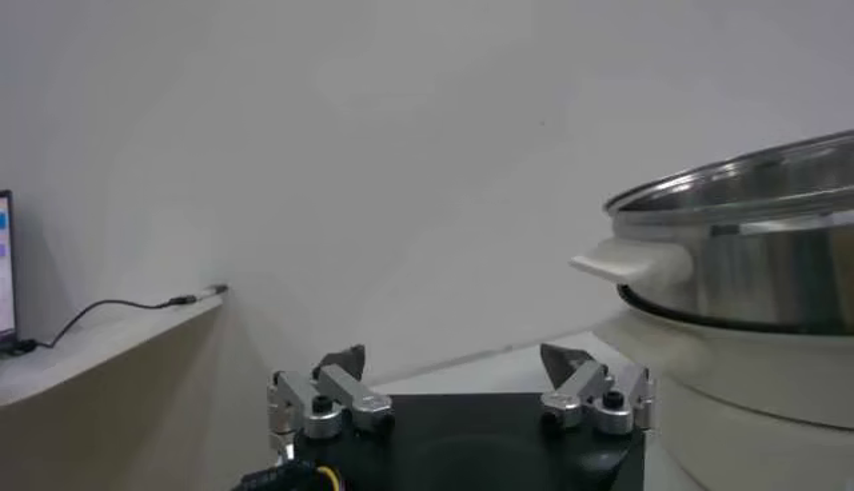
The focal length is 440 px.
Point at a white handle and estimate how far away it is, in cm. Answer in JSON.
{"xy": [630, 263], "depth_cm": 27.8}
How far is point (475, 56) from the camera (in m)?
0.625
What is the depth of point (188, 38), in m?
0.635
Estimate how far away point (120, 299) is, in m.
0.705
